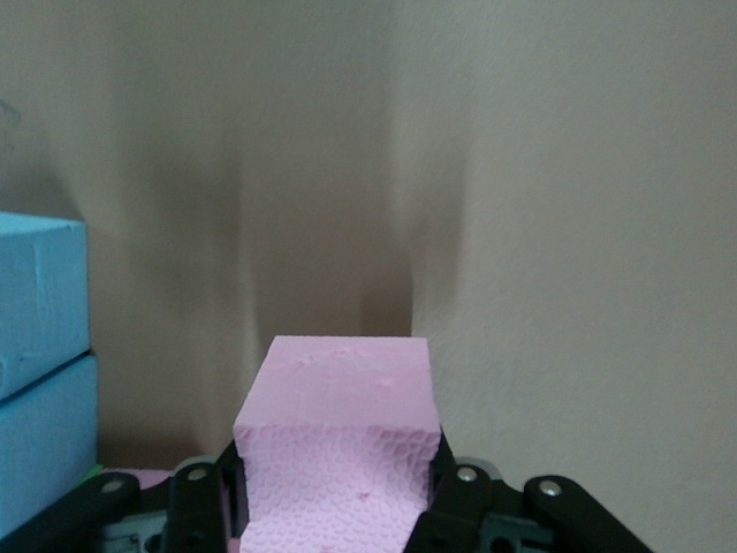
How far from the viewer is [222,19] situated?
0.576ft

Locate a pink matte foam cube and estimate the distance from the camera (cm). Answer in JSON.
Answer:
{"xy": [335, 445], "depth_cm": 12.4}

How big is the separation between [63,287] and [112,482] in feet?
0.36

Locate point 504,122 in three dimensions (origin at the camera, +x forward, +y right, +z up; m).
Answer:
(0.182, 0.054, 0.065)

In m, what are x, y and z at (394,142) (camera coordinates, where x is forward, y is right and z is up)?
(0.185, 0.009, 0.058)

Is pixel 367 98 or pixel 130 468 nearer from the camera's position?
pixel 367 98

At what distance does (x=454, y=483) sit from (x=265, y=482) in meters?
0.05

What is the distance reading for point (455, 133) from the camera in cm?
18.3

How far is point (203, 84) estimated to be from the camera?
18.1cm

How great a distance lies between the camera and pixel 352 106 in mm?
182

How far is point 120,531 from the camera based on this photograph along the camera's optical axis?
0.10m

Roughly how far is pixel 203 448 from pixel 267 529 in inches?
4.04

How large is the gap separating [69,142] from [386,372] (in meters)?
0.17

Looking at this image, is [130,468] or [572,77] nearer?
[572,77]

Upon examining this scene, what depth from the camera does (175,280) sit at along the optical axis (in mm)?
199

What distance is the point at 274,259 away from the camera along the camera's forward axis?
19.5 centimetres

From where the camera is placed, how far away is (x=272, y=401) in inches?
5.18

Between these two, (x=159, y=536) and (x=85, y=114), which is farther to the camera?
(x=85, y=114)
